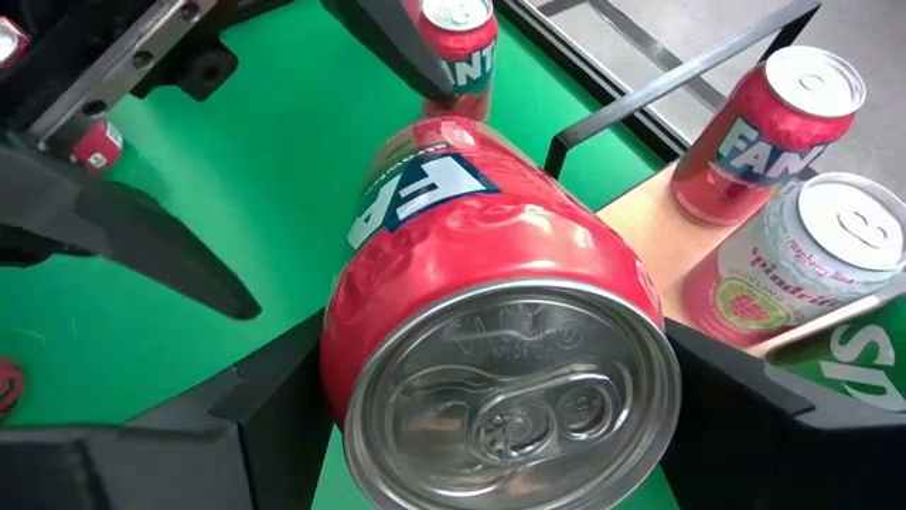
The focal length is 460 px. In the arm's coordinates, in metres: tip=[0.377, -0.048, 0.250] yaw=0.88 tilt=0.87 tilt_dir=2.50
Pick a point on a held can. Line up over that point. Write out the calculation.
Held can: pixel (482, 333)
Going straight down, the gripper lands at: (495, 329)
Offset right in the image: about -0.004 m
Offset up in the image: about -0.015 m
Image right, in the arm's axes = (cos(yaw), sin(yaw)) = (cos(0.88), sin(0.88)) = (0.637, 0.771)
Image up, in the arm's axes = (-sin(yaw), cos(yaw)) = (-0.771, 0.637)
Move = offset right * image right + offset up * image up = -0.004 * (0.637, 0.771) + (-0.015) * (-0.771, 0.637) = (0.009, -0.013) m
Goal = tip + move = (0.377, -0.048) + (0.009, -0.013) = (0.386, -0.061) m
Length of the move = sqrt(0.009^2 + (-0.013)^2) = 0.016 m
Already lined up (within 0.02 m)? 0.016 < 0.02, so yes
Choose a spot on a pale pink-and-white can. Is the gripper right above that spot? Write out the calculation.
Pale pink-and-white can: pixel (793, 276)
Going straight down, the gripper lands at: (495, 329)
Offset right in the image: about 0.154 m
Offset up in the image: about 0.064 m
Image right, in the arm's axes = (cos(yaw), sin(yaw)) = (cos(0.88), sin(0.88)) = (0.637, 0.771)
Image up, in the arm's axes = (-sin(yaw), cos(yaw)) = (-0.771, 0.637)
Move = offset right * image right + offset up * image up = 0.154 * (0.637, 0.771) + 0.064 * (-0.771, 0.637) = (0.049, 0.160) m
Goal = tip + move = (0.377, -0.048) + (0.049, 0.160) = (0.426, 0.112) m
Length of the move = sqrt(0.049^2 + 0.160^2) = 0.167 m
Lined up (within 0.02 m)? 0.167 >= 0.02, so no
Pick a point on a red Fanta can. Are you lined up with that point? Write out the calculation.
Red Fanta can: pixel (766, 135)
Going straight down, the gripper lands at: (495, 329)
Offset right in the image: about 0.169 m
Offset up in the image: about 0.154 m
Image right, in the arm's axes = (cos(yaw), sin(yaw)) = (cos(0.88), sin(0.88)) = (0.637, 0.771)
Image up, in the arm's axes = (-sin(yaw), cos(yaw)) = (-0.771, 0.637)
Move = offset right * image right + offset up * image up = 0.169 * (0.637, 0.771) + 0.154 * (-0.771, 0.637) = (-0.011, 0.228) m
Goal = tip + move = (0.377, -0.048) + (-0.011, 0.228) = (0.366, 0.180) m
Length of the move = sqrt((-0.011)^2 + 0.228^2) = 0.228 m
Lined up (within 0.02 m)? 0.228 >= 0.02, so no
